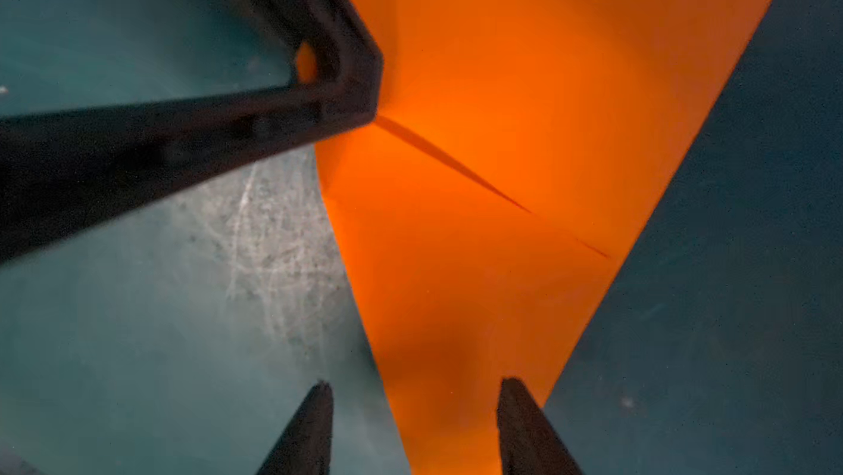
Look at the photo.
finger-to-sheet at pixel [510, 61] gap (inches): 3.3
